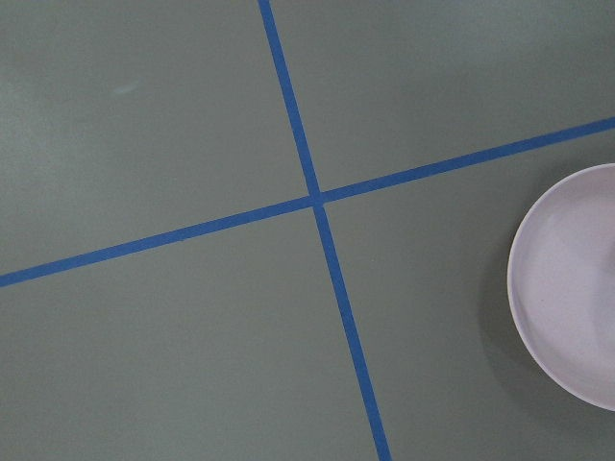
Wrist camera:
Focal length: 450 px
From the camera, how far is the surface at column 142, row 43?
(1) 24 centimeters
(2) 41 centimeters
(2) 41 centimeters
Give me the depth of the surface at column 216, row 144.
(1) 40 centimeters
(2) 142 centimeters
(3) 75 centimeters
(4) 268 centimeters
(1) 40 centimeters
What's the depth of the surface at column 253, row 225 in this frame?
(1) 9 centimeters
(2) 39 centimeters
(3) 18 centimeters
(2) 39 centimeters
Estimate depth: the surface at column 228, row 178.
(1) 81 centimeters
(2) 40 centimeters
(2) 40 centimeters
